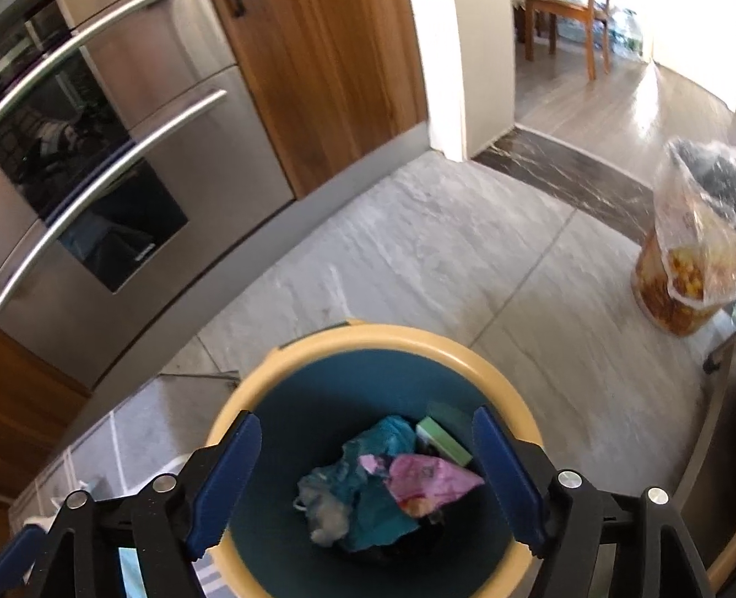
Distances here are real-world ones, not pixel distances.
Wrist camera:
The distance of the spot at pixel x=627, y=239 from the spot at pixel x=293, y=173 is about 73.6 cm.
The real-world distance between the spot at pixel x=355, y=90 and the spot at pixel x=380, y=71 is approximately 8.3 cm.
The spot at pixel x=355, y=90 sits 61.4 cm from the camera.
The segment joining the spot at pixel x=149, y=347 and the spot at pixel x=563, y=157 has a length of 113.5 cm.
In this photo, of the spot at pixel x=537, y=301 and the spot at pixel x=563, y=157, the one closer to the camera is the spot at pixel x=537, y=301.
